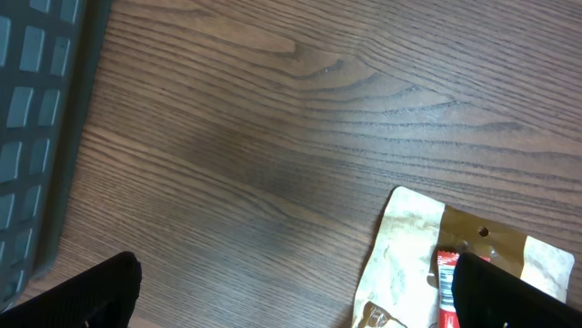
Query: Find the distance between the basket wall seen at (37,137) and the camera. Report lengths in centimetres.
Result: approx. 20.6 cm
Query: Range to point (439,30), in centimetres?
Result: approx. 22.3 cm
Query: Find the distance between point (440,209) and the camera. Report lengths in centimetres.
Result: approx. 24.0 cm
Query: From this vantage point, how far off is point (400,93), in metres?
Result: approx. 0.232 m
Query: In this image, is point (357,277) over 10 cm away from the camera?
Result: yes
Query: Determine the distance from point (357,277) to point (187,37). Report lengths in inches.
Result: approx. 9.8 in
